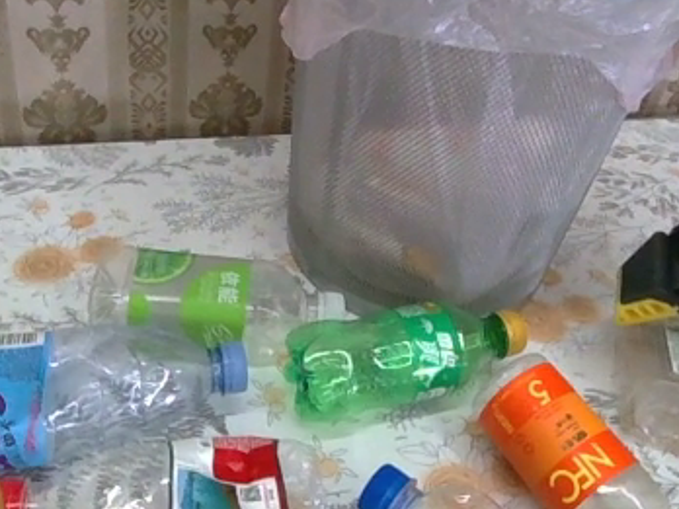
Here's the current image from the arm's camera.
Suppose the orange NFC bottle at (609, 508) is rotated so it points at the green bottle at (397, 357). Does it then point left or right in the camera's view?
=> left
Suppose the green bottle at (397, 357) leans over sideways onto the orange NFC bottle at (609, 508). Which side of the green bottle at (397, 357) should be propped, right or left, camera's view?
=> right
